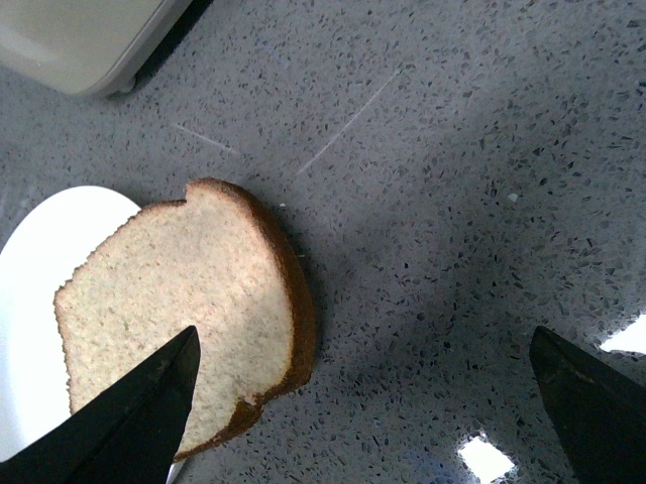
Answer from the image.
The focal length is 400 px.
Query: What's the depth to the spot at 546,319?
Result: That's 130 mm.
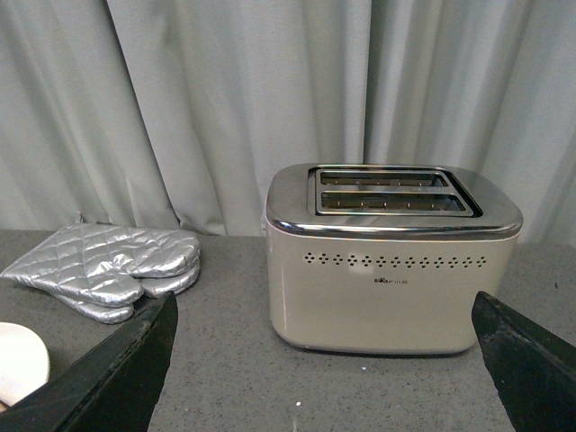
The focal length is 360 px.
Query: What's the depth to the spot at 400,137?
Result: That's 556 mm.
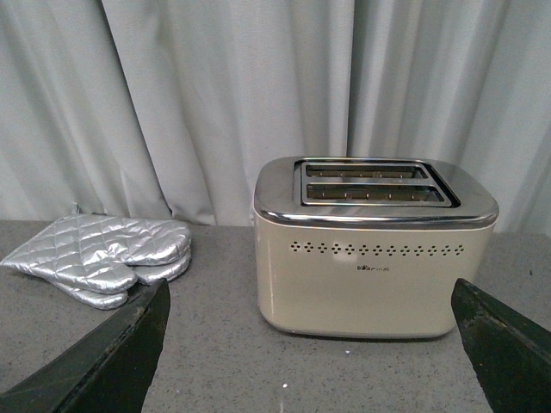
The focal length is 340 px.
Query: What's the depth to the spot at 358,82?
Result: That's 521 mm.
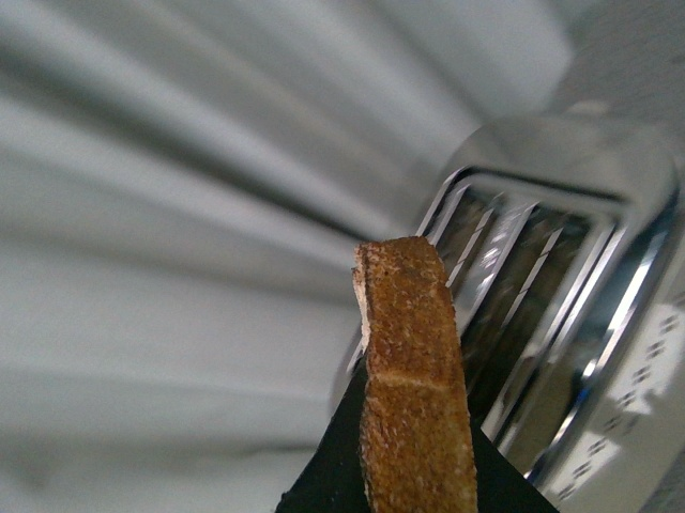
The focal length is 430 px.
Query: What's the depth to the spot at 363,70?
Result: That's 374 mm.
